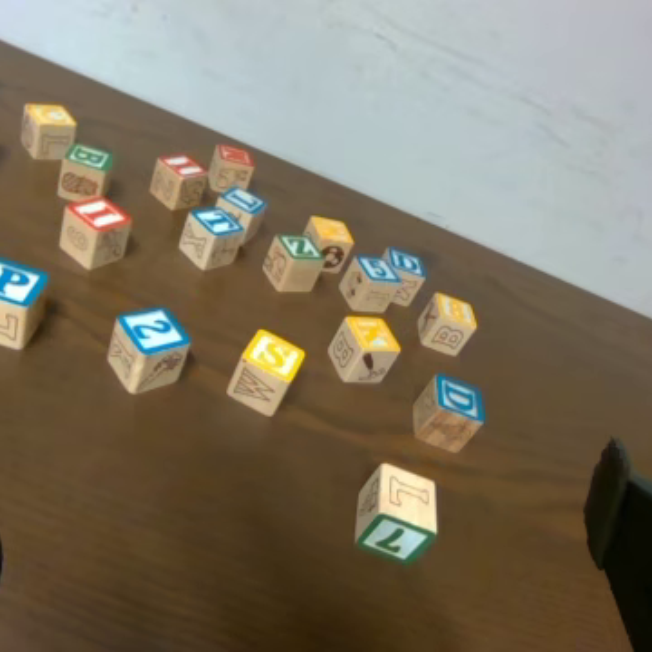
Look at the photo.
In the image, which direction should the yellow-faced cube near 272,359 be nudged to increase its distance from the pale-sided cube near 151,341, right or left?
right

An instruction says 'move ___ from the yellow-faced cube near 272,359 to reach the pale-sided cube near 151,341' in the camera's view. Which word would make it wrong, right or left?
right

